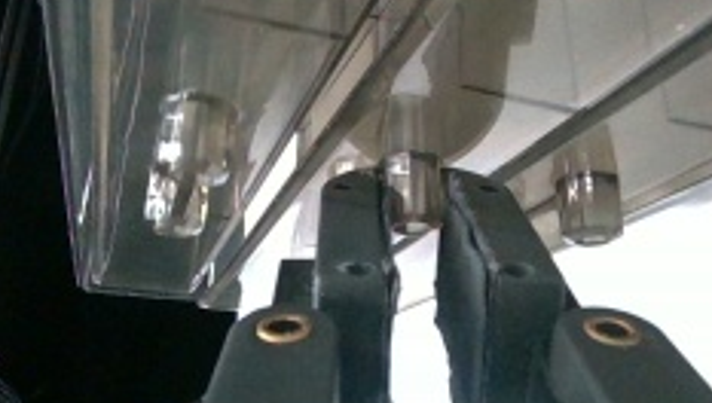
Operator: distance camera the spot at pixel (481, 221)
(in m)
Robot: Approximately 0.084 m.
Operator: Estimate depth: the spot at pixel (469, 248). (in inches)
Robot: Close to 3.2 in.
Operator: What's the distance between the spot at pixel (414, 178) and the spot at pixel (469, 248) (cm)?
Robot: 1.4 cm
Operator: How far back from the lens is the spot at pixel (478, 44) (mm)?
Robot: It's about 68 mm away.
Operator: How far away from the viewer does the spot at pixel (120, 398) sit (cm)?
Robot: About 107.6 cm.
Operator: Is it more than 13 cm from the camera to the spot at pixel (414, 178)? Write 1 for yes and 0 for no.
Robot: 0
